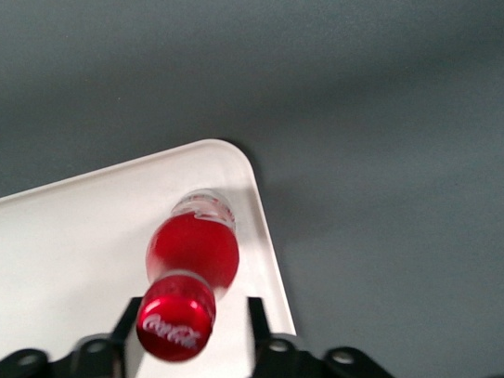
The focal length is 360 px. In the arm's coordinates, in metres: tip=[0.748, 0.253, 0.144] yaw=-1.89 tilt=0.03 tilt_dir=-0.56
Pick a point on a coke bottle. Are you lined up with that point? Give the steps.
Coke bottle: pixel (176, 328)
Spot straight below the gripper: (191, 316)
Offset right in the image ≈ -0.003 m
Offset up in the image ≈ 0.009 m (measured in the arm's xy plane; from this camera angle, the point appears below the landing spot)
Image right, in the arm's axes = (cos(yaw), sin(yaw)) = (cos(-1.89), sin(-1.89)) = (-0.314, -0.949)
Image up, in the arm's axes = (-sin(yaw), cos(yaw)) = (0.949, -0.314)
Move = offset right × image right + offset up × image up = -0.003 × (-0.314, -0.949) + 0.009 × (0.949, -0.314) = (0.009, 0.000) m
New position = tip + move = (0.748, 0.253) + (0.009, 0.000) = (0.757, 0.253) m
Length of the move = √(0.009² + 0.000²) = 0.009 m
Lined up (within 0.02 m)? 0.009 < 0.02, so yes
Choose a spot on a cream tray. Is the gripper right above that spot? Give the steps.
Cream tray: pixel (52, 249)
Spot straight below the gripper: (191, 316)
Offset right in the image ≈ -0.127 m
Offset up in the image ≈ -0.007 m (measured in the arm's xy plane; from this camera angle, the point appears above the landing spot)
Image right, in the arm's axes = (cos(yaw), sin(yaw)) = (cos(-1.89), sin(-1.89)) = (-0.314, -0.949)
Image up, in the arm's axes = (-sin(yaw), cos(yaw)) = (0.949, -0.314)
Move = offset right × image right + offset up × image up = -0.127 × (-0.314, -0.949) + (-0.007) × (0.949, -0.314) = (0.033, 0.123) m
New position = tip + move = (0.748, 0.253) + (0.033, 0.123) = (0.781, 0.376) m
Length of the move = √(0.033² + 0.123²) = 0.127 m
Lined up (within 0.02 m)? 0.127 ≥ 0.02, so no
